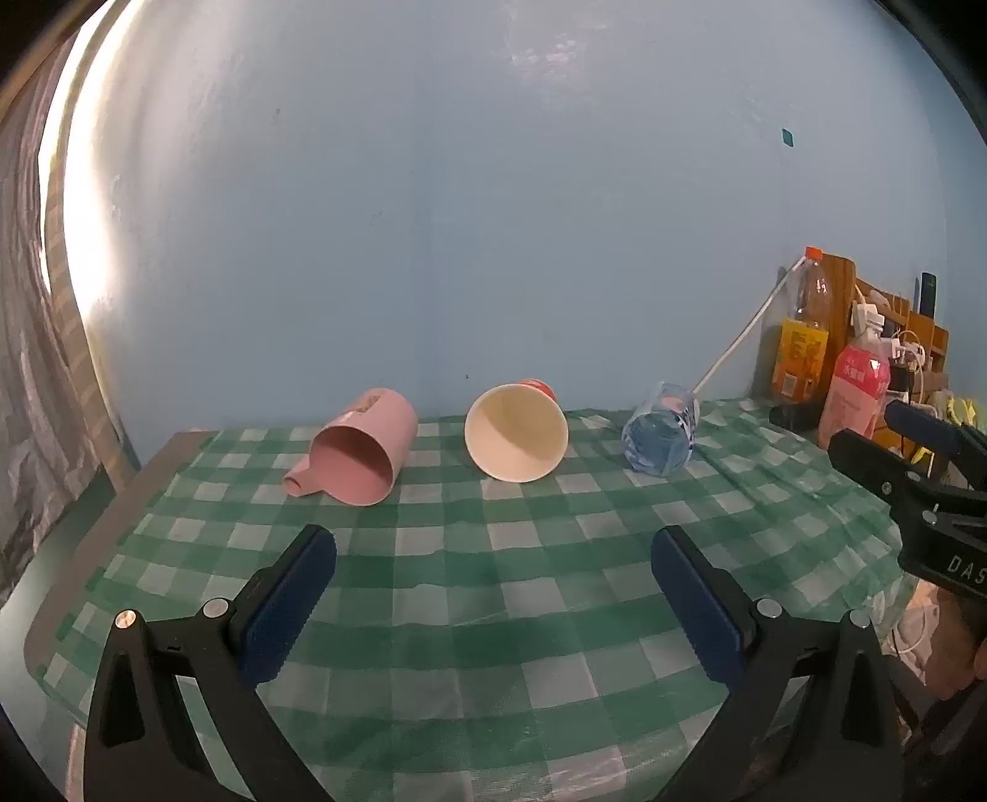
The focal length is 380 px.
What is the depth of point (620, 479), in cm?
33.6
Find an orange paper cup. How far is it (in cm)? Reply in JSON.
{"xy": [516, 424], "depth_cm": 36.5}
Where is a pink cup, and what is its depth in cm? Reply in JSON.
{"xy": [355, 461], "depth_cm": 31.6}
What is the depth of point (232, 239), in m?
0.329
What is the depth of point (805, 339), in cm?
41.7
